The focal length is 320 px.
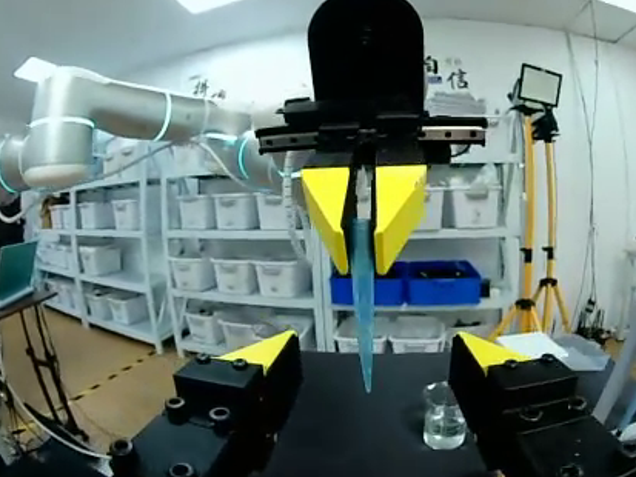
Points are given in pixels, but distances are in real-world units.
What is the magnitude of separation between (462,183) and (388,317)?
1.017 metres

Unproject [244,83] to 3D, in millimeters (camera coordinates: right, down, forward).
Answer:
(-680, -1298, 2523)

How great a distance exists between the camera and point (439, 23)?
2054 millimetres

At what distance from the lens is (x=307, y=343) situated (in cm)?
200.0

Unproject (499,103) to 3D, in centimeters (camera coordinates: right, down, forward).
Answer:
(132.0, -100.7, 198.7)

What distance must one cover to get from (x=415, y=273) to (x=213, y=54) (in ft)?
8.562

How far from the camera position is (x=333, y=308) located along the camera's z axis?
189.1 centimetres

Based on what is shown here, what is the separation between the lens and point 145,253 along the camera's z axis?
220.2cm

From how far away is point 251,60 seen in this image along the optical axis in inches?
98.32

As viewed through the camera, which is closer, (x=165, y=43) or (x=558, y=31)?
(x=558, y=31)

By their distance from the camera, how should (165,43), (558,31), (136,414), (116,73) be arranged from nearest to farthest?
(136,414) → (558,31) → (165,43) → (116,73)

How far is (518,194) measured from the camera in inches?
70.24

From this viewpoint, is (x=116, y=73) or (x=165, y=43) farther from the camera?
(x=116, y=73)

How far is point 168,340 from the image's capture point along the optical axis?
8.337 ft

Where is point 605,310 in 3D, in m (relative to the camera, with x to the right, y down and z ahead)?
(2.290, 0.648, 1.823)

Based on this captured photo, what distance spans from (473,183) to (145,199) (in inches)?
86.99

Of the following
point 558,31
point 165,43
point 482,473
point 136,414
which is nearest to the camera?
point 482,473

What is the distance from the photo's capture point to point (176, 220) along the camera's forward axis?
8.130 feet

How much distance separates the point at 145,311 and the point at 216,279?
1.041 meters

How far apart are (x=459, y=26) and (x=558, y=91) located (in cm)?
119.2

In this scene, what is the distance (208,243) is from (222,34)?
1.843 meters

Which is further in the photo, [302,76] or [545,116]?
[302,76]

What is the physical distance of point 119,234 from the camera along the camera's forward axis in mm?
2316
